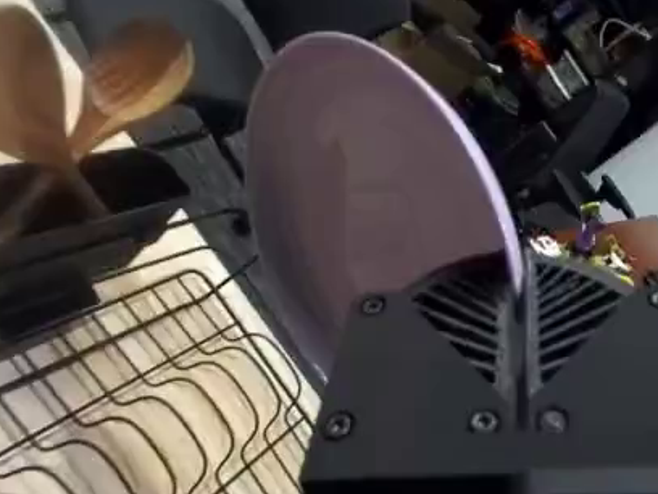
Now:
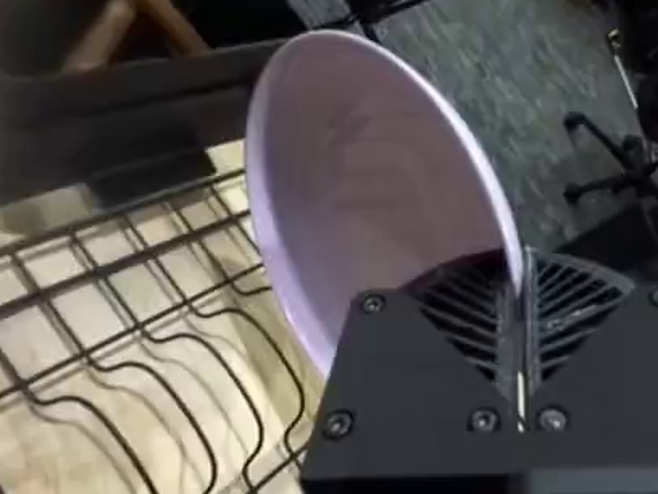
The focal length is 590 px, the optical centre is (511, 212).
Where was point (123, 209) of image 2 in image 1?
[22, 337]
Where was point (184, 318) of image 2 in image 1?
[66, 429]
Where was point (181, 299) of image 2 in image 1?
[64, 412]
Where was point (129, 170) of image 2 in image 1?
[27, 306]
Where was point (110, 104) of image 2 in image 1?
[31, 260]
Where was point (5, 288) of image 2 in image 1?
out of view
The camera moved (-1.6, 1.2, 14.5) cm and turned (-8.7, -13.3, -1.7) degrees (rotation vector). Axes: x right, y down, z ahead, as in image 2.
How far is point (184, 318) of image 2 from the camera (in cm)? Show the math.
Match in image 1: (66, 429)
Lens distortion: small
Corrected for the turn = (66, 429) rotated by (8.7, 13.3, 1.7) degrees = (260, 302)
Disparity in x = 260 - 184 = 76 px
Pixels from centre = 260 - 511 = -251 px
Depth = (focal length * move right - pixels from centre * move ahead) / disparity = (590 * (-1.6) - (-251) * 14.5) / 76 = (-944 - (-3639.5)) / 76 = 2695.5 / 76 = 35.5 cm
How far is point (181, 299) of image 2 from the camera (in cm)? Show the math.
Match in image 1: (64, 412)
Lens distortion: small
Corrected for the turn = (64, 412) rotated by (8.7, 13.3, 1.7) degrees = (257, 288)
Disparity in x = 257 - 181 = 76 px
Pixels from centre = 257 - 511 = -254 px
Depth = (focal length * move right - pixels from centre * move ahead) / disparity = (590 * (-1.6) - (-254) * 14.5) / 76 = (-944 - (-3683)) / 76 = 2739 / 76 = 36.0 cm
